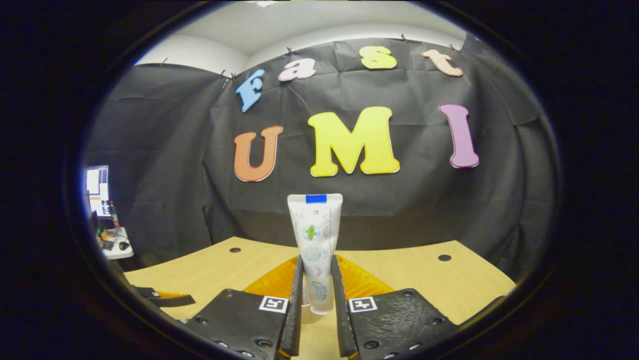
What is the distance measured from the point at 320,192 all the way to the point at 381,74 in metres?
0.722

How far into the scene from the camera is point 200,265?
386 millimetres

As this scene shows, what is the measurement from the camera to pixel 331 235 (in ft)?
0.417

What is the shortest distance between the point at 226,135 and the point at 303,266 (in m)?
0.976

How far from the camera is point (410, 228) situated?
53.4 cm

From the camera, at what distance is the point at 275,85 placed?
760 mm

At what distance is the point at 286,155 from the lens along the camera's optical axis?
0.696 metres

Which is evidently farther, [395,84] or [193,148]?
[193,148]

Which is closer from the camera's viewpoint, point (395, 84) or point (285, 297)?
point (285, 297)

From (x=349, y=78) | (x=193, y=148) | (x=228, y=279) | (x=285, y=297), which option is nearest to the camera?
(x=285, y=297)

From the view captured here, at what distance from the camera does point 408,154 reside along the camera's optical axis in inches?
20.91

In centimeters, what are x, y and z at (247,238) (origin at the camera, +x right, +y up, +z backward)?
(-39.2, -32.1, -73.1)

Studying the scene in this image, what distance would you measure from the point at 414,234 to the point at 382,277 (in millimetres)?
252

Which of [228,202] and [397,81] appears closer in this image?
[397,81]

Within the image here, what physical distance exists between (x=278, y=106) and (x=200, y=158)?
24.59 inches

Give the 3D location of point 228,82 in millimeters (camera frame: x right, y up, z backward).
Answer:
(-760, 939, -870)

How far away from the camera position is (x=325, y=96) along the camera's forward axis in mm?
659

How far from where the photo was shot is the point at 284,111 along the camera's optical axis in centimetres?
72.8

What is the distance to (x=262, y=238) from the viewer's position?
2.312 feet

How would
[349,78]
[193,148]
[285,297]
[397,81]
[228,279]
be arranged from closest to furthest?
[285,297]
[228,279]
[397,81]
[349,78]
[193,148]

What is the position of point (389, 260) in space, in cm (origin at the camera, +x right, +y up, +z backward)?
(24.8, -31.5, -48.7)

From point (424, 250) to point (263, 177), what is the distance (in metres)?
0.796

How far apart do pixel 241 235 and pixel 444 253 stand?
3.154ft
